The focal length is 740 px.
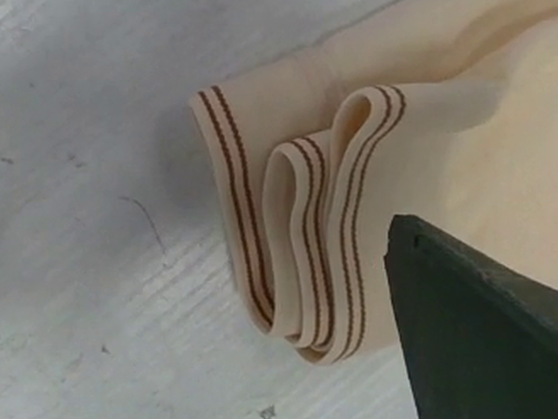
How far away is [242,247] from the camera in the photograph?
192 millimetres

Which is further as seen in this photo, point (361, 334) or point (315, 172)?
point (361, 334)

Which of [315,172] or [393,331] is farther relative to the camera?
[393,331]

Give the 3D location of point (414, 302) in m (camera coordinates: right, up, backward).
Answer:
(0.023, -0.016, -0.136)

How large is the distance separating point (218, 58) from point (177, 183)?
34mm

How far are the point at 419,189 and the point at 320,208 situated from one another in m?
0.028

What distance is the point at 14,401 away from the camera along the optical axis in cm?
19.7

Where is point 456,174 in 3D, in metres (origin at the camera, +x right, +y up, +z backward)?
(0.046, 0.010, -0.201)

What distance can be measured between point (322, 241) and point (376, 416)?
7.1 centimetres

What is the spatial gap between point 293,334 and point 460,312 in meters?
0.091

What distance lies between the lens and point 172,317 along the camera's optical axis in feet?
0.664

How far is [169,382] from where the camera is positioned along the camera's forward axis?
8.18 inches

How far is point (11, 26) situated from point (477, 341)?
0.413 ft

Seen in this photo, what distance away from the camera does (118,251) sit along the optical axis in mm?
192

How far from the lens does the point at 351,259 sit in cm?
19.0

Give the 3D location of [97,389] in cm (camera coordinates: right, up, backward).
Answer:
(-5.0, -4.9, -20.3)

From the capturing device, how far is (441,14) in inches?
7.64

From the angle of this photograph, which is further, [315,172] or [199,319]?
[199,319]

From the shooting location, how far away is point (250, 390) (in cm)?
21.6

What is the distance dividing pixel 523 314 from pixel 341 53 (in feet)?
0.358

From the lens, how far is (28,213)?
18.3 centimetres
